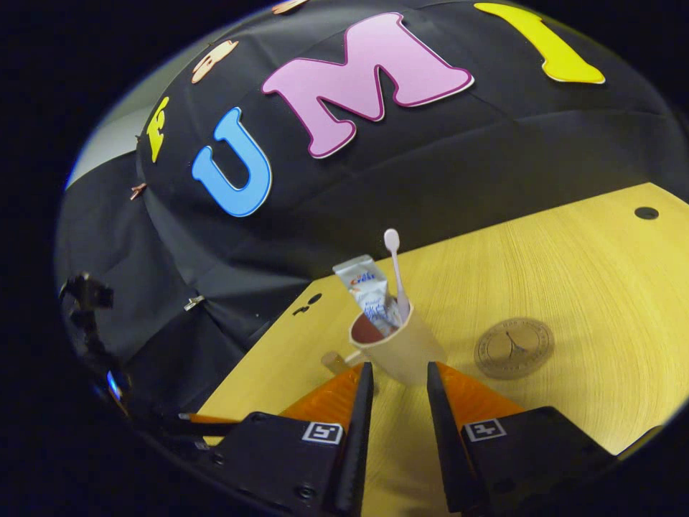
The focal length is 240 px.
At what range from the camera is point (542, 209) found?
0.314 m

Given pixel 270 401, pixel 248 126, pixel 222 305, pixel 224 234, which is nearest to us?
pixel 270 401

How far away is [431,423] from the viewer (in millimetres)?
159

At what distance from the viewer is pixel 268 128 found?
430 mm

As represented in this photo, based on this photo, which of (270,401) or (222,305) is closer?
(270,401)

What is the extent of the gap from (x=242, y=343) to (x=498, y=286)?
1.129 meters

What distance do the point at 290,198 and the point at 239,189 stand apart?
6.84 inches

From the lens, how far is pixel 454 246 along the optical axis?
42.9 cm

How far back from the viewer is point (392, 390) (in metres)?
0.230

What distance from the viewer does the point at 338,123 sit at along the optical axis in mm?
377

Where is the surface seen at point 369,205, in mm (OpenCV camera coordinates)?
(51, -130, 488)

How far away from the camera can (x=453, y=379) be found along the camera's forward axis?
104mm

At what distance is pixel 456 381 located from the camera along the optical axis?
0.101m

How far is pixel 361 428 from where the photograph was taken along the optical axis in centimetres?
7.4

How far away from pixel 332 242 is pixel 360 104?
391mm

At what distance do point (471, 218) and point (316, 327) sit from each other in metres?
0.425

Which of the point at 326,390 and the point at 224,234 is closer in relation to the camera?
the point at 326,390

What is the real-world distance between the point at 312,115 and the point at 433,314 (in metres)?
0.473

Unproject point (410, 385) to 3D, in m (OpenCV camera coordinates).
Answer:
(0.069, 0.168, 0.221)

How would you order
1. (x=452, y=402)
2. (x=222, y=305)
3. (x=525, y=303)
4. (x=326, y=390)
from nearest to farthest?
(x=452, y=402), (x=326, y=390), (x=525, y=303), (x=222, y=305)

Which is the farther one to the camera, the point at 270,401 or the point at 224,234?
the point at 224,234

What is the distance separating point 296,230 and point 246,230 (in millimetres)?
182

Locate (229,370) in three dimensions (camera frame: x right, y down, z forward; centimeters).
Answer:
(-61.6, 61.5, 93.2)
